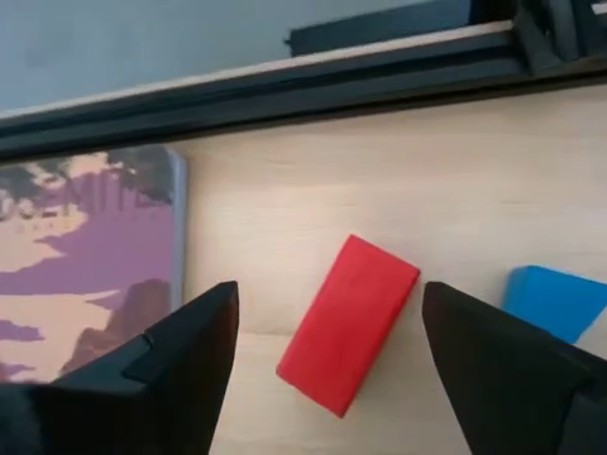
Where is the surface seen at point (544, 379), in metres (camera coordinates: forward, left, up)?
(0.062, -0.036, -0.023)

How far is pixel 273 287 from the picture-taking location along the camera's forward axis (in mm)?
181

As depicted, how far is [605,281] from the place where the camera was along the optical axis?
0.488 feet

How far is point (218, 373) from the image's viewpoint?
0.084 metres

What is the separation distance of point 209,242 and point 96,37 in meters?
1.345

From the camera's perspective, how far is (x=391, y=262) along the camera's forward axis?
0.146 m

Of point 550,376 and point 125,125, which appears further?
point 125,125

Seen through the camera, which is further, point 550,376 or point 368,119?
point 368,119

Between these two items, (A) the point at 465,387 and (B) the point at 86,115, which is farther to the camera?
(B) the point at 86,115

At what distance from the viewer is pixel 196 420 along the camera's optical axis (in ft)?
0.237

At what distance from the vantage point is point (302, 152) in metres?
0.186

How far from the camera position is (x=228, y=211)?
192mm

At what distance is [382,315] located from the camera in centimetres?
14.5

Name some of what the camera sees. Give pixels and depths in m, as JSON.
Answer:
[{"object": "red block", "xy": [349, 321], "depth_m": 0.146}, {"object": "picture card", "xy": [62, 258], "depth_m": 0.209}]

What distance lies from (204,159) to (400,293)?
114 millimetres

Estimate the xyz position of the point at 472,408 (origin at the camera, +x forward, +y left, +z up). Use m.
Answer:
(0.082, -0.033, -0.036)

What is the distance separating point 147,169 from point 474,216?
15.1cm

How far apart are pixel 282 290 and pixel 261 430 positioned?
0.060 m
